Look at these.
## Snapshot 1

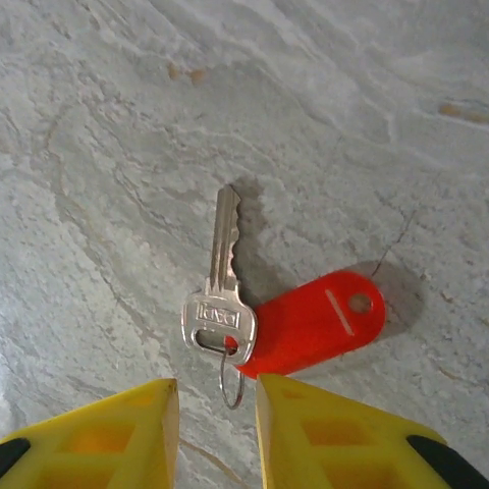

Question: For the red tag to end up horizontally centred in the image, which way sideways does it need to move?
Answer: Left.

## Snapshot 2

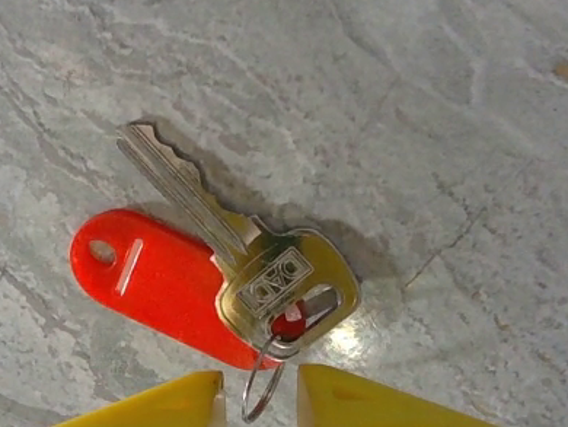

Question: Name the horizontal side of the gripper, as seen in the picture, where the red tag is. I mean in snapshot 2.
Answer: Left.

